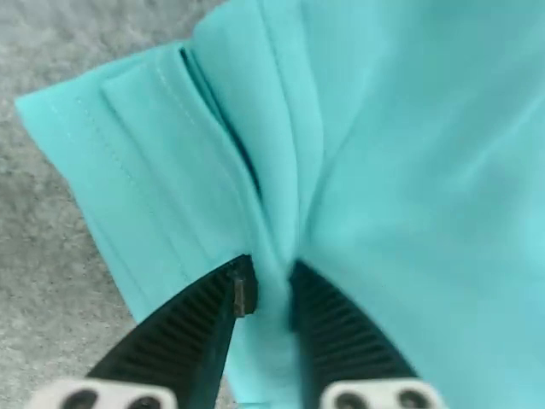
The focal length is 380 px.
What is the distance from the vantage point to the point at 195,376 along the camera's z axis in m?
0.08

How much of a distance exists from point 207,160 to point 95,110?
0.110 feet

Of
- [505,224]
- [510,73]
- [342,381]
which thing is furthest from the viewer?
[505,224]

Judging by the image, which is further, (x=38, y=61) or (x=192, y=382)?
(x=38, y=61)

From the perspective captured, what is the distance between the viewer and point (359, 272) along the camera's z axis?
135mm

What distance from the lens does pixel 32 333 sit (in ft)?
0.52

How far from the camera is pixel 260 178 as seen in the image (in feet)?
0.38

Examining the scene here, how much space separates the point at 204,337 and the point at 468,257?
9.3 centimetres

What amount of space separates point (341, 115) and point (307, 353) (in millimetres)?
66

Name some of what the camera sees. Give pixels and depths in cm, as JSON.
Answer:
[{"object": "teal shirt", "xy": [409, 171], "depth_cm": 11.9}]

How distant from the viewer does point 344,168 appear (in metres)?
0.12

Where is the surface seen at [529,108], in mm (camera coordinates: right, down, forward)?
(71, -27, 106)

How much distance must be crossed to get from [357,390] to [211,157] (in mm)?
73

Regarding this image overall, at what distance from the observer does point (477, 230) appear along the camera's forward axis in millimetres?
127

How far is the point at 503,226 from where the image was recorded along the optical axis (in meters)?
0.12

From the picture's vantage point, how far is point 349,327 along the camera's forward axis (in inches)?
3.79

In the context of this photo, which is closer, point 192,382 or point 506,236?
point 192,382

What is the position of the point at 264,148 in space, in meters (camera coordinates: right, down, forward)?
(-0.002, -0.016, 0.112)
